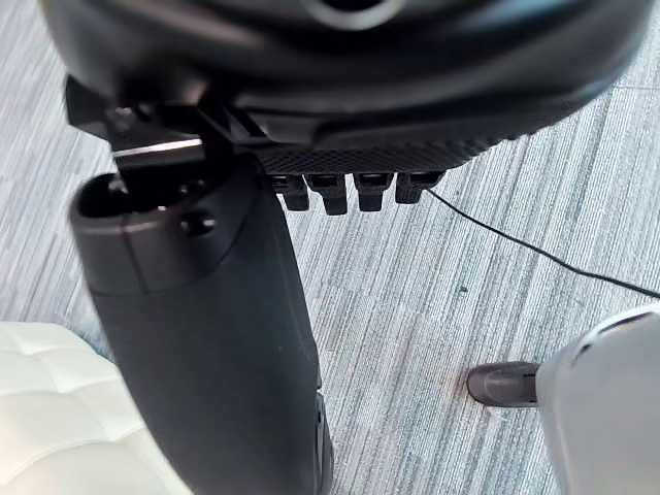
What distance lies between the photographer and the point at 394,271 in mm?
645

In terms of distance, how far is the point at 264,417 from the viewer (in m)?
0.07

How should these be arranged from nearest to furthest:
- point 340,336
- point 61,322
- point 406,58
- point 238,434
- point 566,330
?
1. point 406,58
2. point 238,434
3. point 566,330
4. point 340,336
5. point 61,322

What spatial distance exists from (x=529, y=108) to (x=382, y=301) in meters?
0.60

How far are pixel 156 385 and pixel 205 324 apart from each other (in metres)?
0.01

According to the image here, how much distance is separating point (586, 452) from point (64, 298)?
1355 millimetres

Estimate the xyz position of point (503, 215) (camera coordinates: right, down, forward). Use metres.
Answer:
(0.325, -0.072, 0.602)

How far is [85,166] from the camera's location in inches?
46.12

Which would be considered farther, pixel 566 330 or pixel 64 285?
pixel 64 285

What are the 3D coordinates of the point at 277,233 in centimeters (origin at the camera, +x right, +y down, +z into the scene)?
(-1.4, -0.4, 7.2)

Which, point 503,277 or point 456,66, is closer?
point 456,66

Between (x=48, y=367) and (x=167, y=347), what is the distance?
940 millimetres

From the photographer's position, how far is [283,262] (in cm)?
7.3

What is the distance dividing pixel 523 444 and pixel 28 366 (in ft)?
3.32

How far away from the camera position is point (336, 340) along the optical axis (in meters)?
0.66

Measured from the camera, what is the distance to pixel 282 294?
2.80 inches

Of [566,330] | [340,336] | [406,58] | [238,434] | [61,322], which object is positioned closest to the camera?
[406,58]

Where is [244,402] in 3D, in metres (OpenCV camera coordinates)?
(-0.019, 0.031, 0.065)

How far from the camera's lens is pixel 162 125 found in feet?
0.17

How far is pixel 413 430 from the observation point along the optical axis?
0.57 metres

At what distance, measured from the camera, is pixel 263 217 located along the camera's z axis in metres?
0.07

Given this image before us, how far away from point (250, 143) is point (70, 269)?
1336 mm

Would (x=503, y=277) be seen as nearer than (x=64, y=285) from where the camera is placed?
Yes
